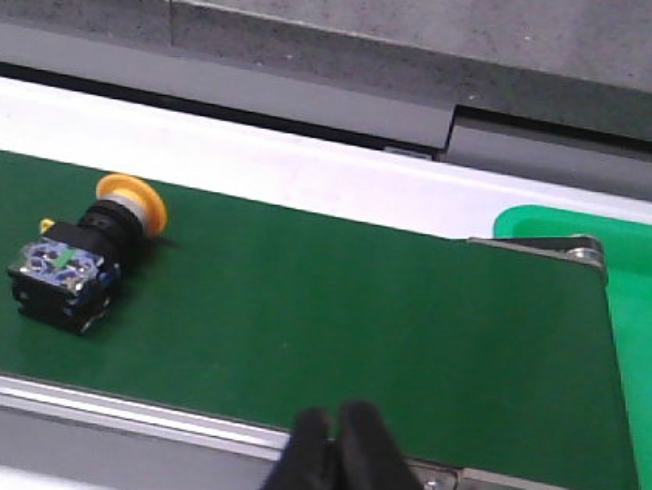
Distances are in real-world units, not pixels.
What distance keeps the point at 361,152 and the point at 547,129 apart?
0.14m

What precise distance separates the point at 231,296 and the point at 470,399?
0.12 m

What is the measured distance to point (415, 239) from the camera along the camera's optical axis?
0.42 meters

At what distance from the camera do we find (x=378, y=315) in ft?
1.21

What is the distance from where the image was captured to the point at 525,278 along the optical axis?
1.320ft

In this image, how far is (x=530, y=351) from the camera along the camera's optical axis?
36.3cm

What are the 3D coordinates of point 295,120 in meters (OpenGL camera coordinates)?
(-0.024, 0.098, -0.602)

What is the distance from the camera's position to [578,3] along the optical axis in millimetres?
634

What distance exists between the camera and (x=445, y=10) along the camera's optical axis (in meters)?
0.59

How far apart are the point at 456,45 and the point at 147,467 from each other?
355mm

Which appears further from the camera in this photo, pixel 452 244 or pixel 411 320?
pixel 452 244

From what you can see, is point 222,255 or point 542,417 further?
point 222,255

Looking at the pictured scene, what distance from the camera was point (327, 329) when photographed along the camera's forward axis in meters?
0.36

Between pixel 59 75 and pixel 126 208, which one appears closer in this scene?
pixel 126 208

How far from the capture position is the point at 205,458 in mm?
375

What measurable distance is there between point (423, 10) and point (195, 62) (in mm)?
178

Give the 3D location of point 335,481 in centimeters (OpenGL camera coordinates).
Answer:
(0.1, -2.8, -8.9)

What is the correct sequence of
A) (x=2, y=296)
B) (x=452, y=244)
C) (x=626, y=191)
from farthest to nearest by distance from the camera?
(x=626, y=191) → (x=452, y=244) → (x=2, y=296)

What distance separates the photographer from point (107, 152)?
551mm

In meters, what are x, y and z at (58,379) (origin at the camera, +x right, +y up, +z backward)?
(-0.112, -0.056, -0.319)

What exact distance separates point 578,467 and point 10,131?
444mm

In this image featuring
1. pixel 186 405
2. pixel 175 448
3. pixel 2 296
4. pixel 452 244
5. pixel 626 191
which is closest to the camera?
pixel 186 405

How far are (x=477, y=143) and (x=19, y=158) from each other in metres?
0.33
